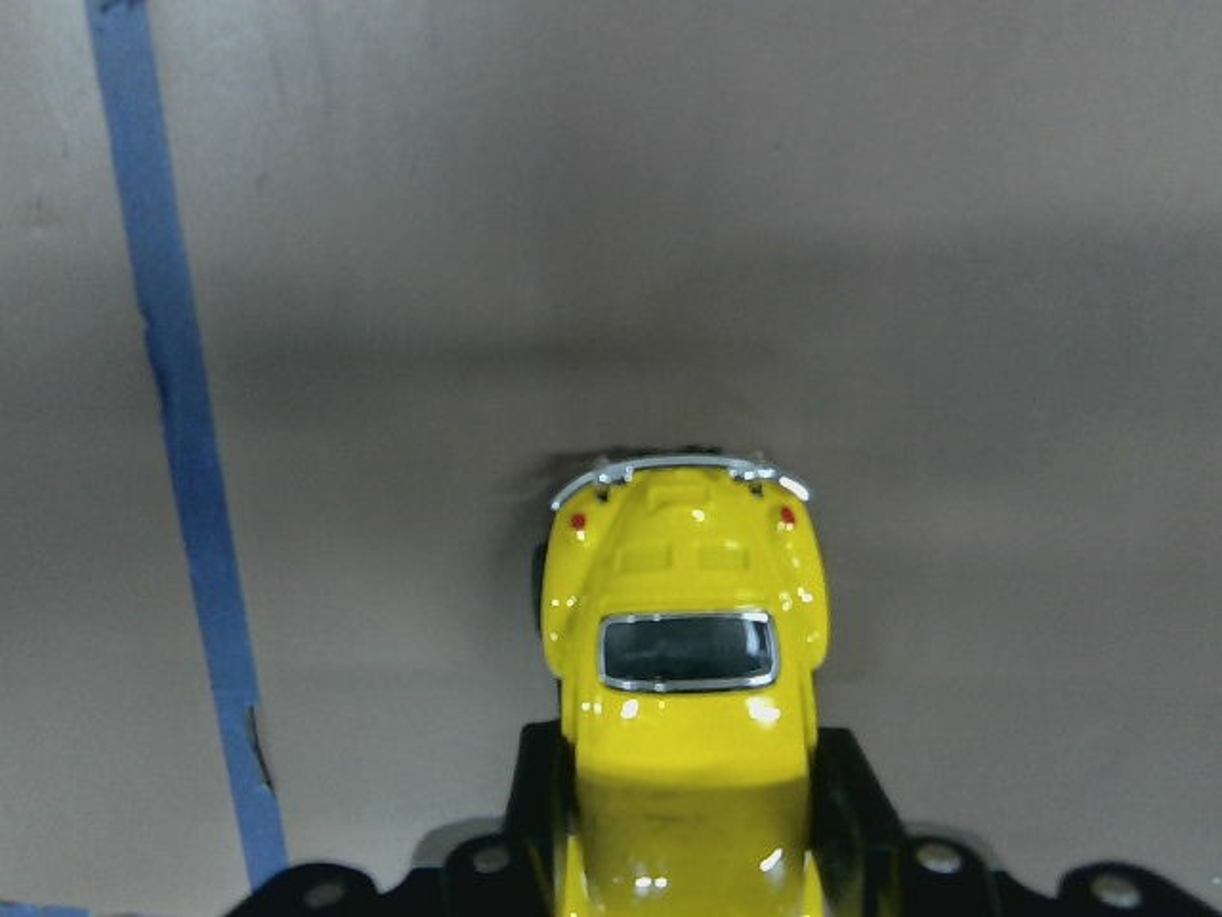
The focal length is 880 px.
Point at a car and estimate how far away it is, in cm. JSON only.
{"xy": [684, 591], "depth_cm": 13.7}
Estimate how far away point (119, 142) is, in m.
0.147
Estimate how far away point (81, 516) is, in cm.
17.2
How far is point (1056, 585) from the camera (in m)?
0.154
